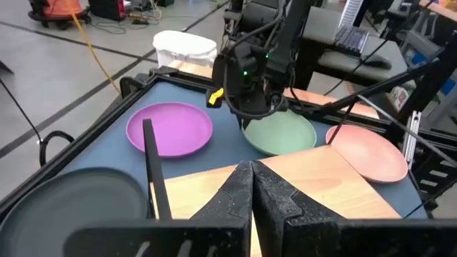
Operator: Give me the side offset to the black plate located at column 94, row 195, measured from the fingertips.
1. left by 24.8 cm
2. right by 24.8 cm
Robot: 1. left by 24.8 cm
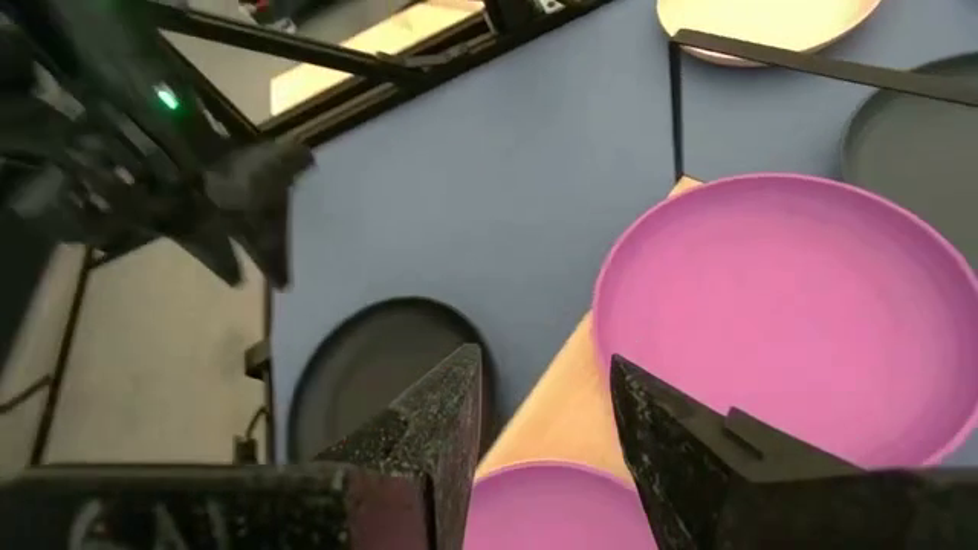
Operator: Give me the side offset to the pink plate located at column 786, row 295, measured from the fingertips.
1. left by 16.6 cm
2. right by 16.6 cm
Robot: 2. right by 16.6 cm
